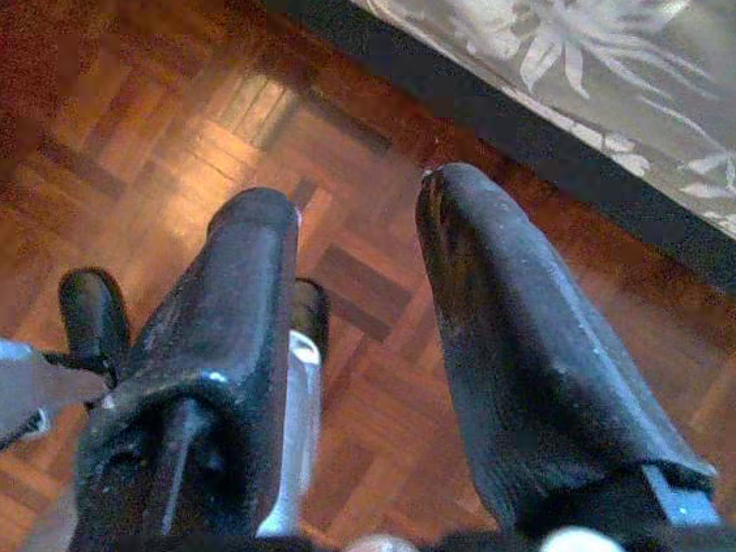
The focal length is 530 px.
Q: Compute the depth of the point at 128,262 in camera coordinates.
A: 654 millimeters
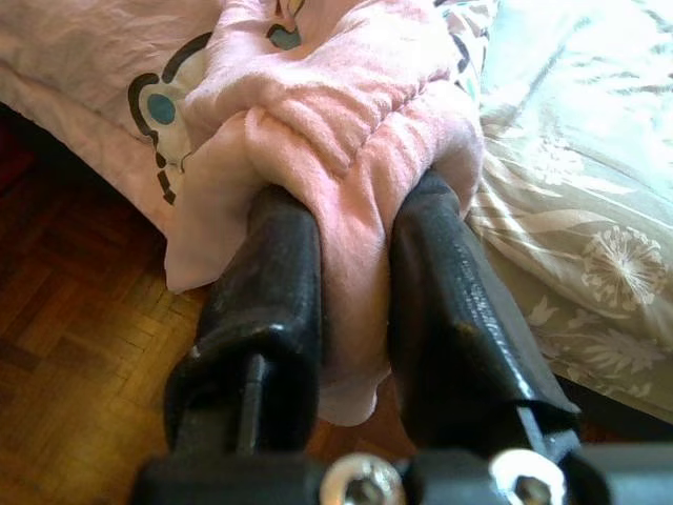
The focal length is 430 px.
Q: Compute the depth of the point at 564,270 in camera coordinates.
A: 434 millimeters
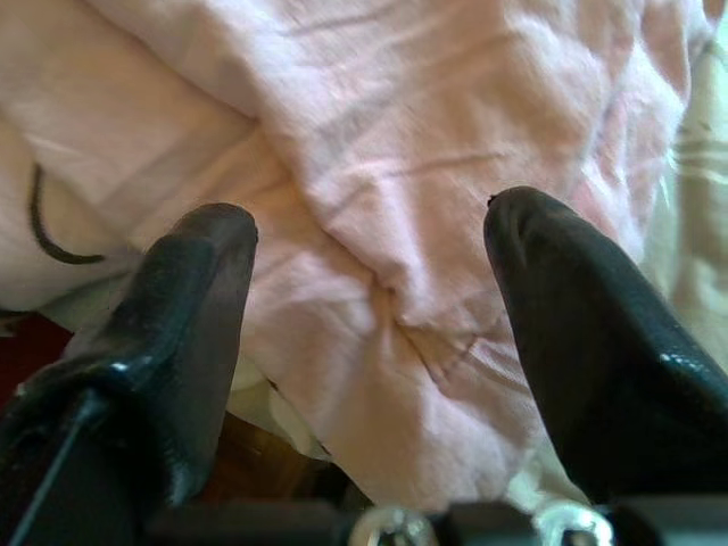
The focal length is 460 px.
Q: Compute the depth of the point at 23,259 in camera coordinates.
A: 138 millimeters
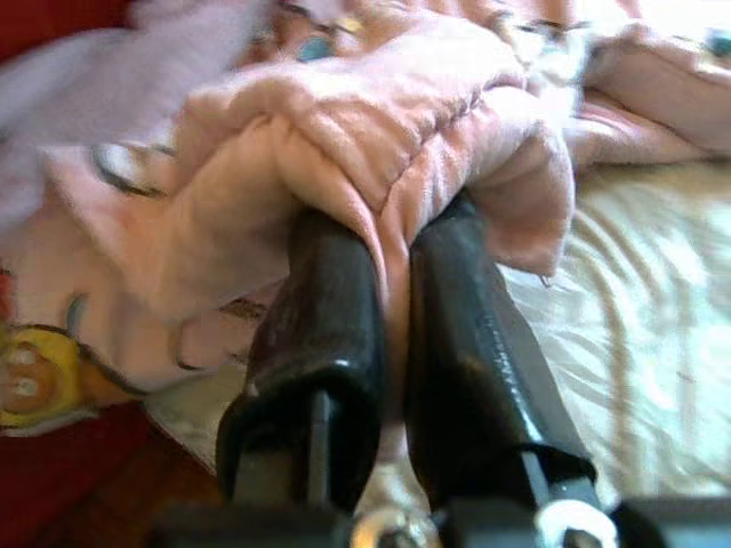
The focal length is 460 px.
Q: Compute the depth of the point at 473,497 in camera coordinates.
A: 83 millimeters
